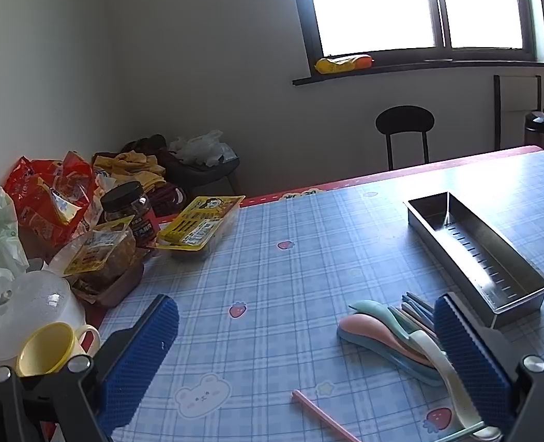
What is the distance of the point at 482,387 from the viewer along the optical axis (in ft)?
0.21

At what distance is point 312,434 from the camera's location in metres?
0.25

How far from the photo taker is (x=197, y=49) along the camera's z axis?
1215 millimetres

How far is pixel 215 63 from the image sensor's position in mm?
1245

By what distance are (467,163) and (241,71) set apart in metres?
0.99

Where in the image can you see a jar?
(133, 208)

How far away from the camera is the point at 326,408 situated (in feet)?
0.89

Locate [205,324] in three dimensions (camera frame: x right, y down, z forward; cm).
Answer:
(-9.4, 14.2, 41.8)

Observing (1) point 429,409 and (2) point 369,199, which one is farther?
(2) point 369,199

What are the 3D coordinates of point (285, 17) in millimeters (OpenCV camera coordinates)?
(35, -861, 1159)

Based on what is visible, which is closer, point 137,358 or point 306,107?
point 137,358

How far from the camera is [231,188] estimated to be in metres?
1.41

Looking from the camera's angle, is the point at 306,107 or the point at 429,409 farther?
the point at 306,107

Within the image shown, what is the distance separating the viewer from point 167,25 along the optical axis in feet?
3.81

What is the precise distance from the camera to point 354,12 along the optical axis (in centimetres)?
122.6

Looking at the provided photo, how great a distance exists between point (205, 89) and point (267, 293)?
112.0 cm

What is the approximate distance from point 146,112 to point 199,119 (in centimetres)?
26.5

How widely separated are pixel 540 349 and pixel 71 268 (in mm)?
683

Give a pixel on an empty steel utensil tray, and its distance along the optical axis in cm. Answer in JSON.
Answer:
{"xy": [477, 252], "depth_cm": 39.8}

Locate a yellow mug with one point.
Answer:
[47, 349]
